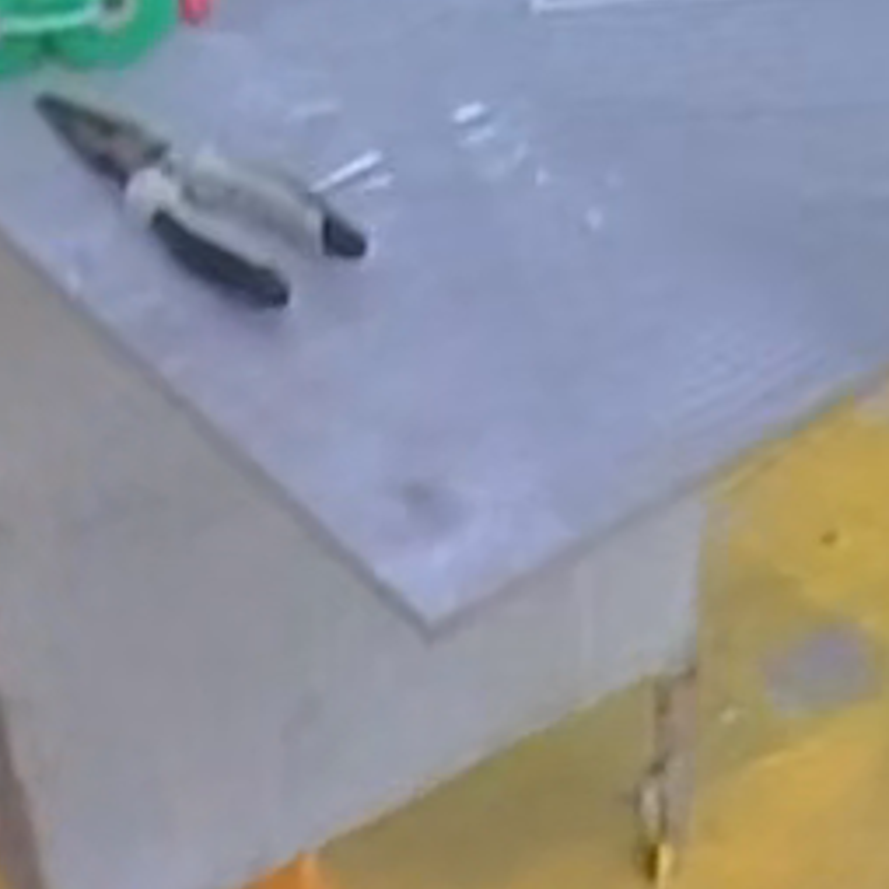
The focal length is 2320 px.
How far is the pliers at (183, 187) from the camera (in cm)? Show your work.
Opposite edges: (36, 105), (366, 254)
Actual size across the line of sight ~ 14.7 cm
Size in pixels = sqrt((366 - 36)**2 + (254 - 105)**2) = 362 px
Depth = focal length * actual size / size in pixels = 2320 * 14.7 / 362 = 94.2 cm
